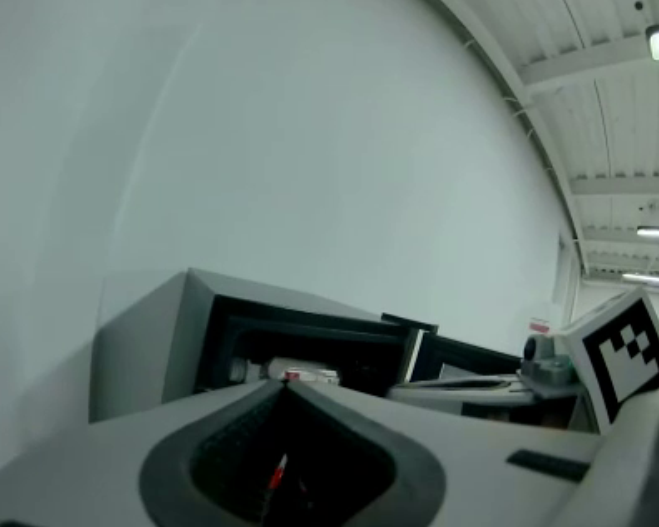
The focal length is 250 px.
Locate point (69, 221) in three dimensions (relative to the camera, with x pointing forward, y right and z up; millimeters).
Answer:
(316, -489, 80)

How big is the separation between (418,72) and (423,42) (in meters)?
0.255

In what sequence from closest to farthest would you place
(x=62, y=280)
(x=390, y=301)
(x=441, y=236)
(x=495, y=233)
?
(x=62, y=280) → (x=390, y=301) → (x=441, y=236) → (x=495, y=233)

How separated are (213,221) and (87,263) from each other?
0.970 feet

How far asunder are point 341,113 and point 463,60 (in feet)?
4.004

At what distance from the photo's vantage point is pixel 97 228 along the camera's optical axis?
0.353 m

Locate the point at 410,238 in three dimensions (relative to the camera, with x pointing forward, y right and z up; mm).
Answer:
(964, 310, 94)

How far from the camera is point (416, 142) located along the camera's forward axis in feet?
3.157

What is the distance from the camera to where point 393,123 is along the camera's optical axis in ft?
2.889

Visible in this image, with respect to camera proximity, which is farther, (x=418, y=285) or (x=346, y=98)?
(x=418, y=285)

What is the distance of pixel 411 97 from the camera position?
3.095 feet

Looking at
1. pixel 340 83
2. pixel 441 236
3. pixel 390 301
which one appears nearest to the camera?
pixel 340 83

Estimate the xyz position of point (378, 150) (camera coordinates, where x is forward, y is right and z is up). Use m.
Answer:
(0.839, 0.180, 0.391)

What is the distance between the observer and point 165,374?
50.3 cm

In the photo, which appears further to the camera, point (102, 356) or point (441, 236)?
point (441, 236)

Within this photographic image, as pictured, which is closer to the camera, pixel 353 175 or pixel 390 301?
pixel 353 175

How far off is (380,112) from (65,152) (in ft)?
3.095

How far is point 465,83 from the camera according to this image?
1.234m

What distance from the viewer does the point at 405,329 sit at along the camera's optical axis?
1.460ft

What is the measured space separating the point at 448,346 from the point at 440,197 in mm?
843

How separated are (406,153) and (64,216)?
1069 millimetres

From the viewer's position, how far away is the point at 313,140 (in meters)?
0.688

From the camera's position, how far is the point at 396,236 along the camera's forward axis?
92.0 centimetres
